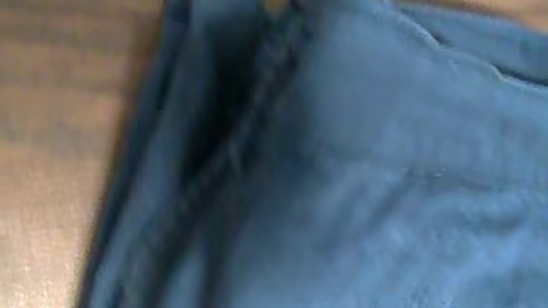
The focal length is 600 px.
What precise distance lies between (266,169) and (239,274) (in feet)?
0.120

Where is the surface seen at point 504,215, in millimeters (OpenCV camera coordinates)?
(95, 26, 246)

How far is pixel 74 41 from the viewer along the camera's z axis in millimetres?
197

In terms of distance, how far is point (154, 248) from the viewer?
0.197 metres

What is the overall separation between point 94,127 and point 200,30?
52 mm

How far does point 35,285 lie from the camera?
183 millimetres

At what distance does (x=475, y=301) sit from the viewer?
0.237 meters

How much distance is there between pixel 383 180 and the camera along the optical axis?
0.220 metres

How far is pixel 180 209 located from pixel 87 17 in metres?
0.071

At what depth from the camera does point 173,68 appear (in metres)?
0.211

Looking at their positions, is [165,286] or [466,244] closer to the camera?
[165,286]

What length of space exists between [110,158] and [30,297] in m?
0.052

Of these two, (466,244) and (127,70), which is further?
(466,244)

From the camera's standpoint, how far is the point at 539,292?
0.254 m

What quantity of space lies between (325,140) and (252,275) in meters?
0.053

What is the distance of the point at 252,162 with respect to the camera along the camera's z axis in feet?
0.676

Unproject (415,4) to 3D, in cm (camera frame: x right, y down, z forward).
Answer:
(6.0, -6.3, 26.2)

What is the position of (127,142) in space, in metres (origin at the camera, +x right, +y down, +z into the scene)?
(-0.050, -0.004, 0.201)

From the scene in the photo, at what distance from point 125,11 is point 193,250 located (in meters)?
0.084

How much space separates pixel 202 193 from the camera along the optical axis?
0.205 metres

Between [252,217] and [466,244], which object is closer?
[252,217]
